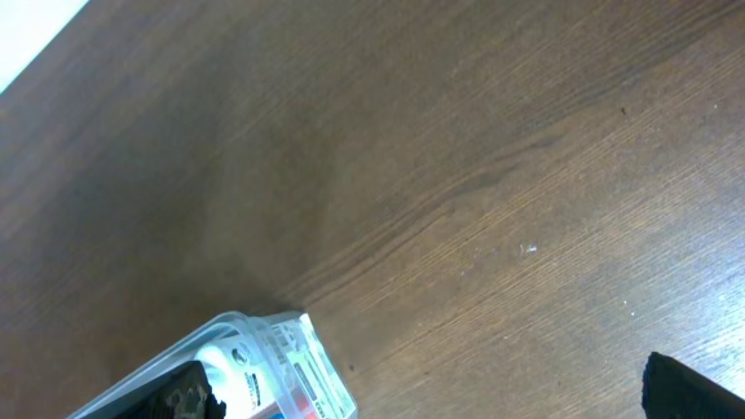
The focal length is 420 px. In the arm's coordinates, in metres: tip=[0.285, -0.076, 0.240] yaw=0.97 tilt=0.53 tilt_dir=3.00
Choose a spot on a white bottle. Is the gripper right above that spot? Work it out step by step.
White bottle: pixel (237, 379)
Going straight down, the gripper lands at: (490, 289)
Offset right in the picture ≈ -0.165 m
Offset up in the picture ≈ -0.058 m
Picture right, in the arm's axes = (cos(yaw), sin(yaw)) = (cos(0.97), sin(0.97)) = (0.565, 0.825)
Picture up, in the arm's axes = (-sin(yaw), cos(yaw)) = (-0.825, 0.565)
Move = offset right * picture right + offset up * picture up = -0.165 * (0.565, 0.825) + (-0.058) * (-0.825, 0.565) = (-0.045, -0.169) m
Target = tip + move = (0.285, -0.076) + (-0.045, -0.169) = (0.240, -0.245) m
Length of the move = sqrt((-0.045)^2 + (-0.169)^2) = 0.175 m
Lined up (within 0.02 m)? 0.175 >= 0.02, so no
